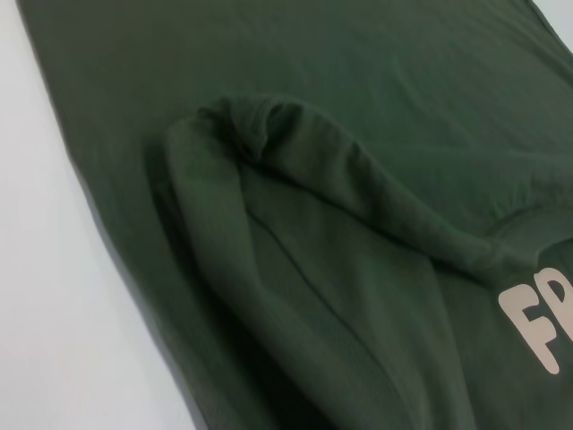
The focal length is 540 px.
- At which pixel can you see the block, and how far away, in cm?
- I don't see any block in this image.
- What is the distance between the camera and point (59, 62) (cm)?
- The distance from the camera to point (59, 62) comes out to 24.9 cm.
